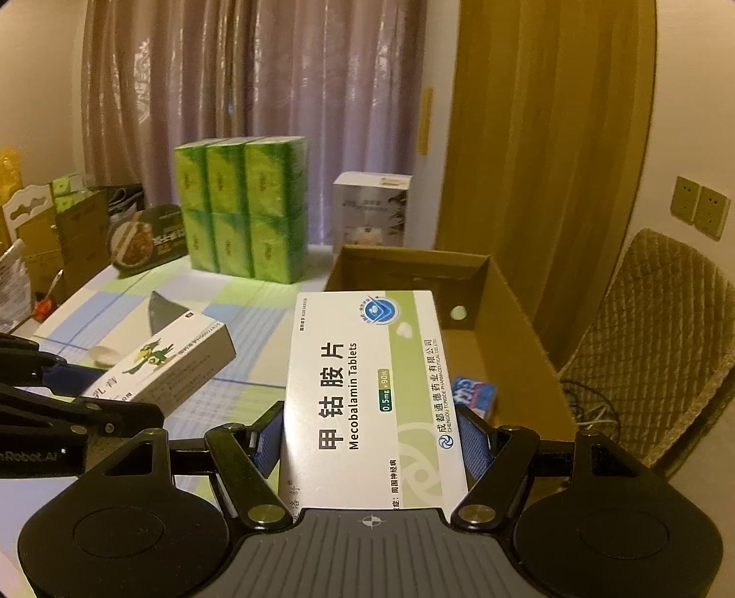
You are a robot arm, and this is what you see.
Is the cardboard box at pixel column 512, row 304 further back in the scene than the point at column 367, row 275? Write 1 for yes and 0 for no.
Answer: 0
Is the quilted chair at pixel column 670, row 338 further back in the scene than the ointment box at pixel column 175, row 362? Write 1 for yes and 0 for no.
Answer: 1
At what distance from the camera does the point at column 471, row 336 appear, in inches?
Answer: The point at column 471, row 336 sits about 21.1 inches away.
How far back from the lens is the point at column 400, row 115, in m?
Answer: Maybe 1.378 metres.
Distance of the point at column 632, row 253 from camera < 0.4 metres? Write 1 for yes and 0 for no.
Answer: 0
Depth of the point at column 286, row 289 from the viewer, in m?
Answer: Around 0.642 metres.
